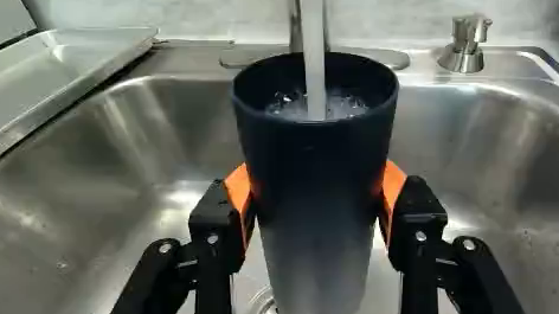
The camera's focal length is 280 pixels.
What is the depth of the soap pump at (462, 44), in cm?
31.3
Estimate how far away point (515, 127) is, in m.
0.303
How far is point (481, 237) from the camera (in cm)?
36.8
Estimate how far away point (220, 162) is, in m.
0.432
